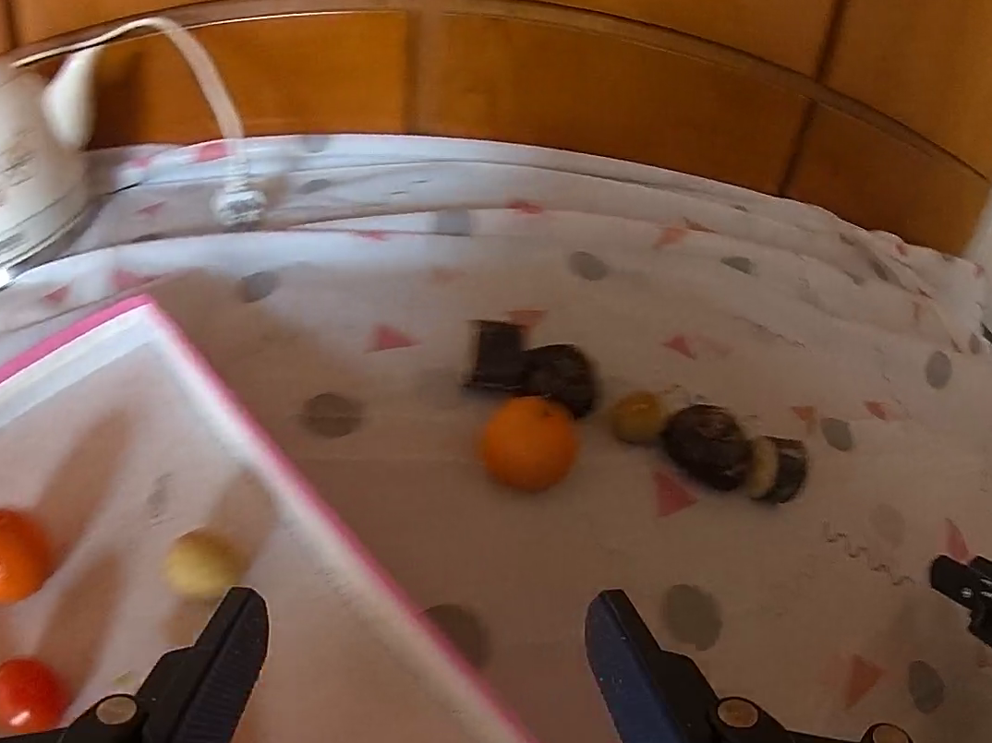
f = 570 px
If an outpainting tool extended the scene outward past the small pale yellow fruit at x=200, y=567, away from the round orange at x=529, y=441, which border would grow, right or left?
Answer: left
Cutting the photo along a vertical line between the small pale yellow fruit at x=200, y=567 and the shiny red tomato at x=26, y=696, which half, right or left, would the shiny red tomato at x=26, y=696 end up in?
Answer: left
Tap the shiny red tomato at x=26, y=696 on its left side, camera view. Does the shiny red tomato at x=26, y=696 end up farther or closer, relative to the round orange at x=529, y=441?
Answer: closer
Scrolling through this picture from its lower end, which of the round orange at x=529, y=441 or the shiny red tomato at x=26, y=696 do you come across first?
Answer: the shiny red tomato
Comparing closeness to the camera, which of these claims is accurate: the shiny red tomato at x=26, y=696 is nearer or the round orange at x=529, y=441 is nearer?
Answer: the shiny red tomato is nearer
